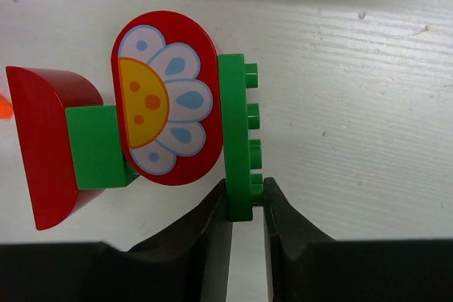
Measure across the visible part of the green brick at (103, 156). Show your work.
True size: about 3.1 cm
Edges: (95, 105), (108, 188)
Size in the image = sqrt((108 - 95)^2 + (188 - 105)^2) = 84 px
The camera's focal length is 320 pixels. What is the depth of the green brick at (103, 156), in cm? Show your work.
Distance from the camera = focal length * true size / size in the image = 320 * 3.1 / 84 = 11.8 cm
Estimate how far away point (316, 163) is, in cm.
17.5
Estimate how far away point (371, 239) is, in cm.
18.3
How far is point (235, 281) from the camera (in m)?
0.190
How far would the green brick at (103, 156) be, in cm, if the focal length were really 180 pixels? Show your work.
Distance from the camera = focal length * true size / size in the image = 180 * 3.1 / 84 = 6.6 cm
